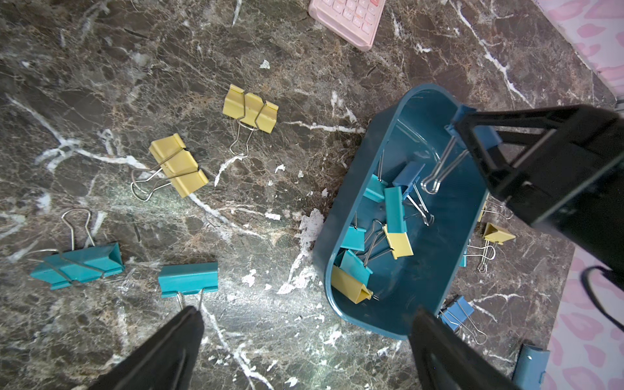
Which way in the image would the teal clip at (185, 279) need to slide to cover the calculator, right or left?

Right

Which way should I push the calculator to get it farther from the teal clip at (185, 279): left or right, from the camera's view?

Right

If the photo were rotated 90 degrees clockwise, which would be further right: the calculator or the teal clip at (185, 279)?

The calculator

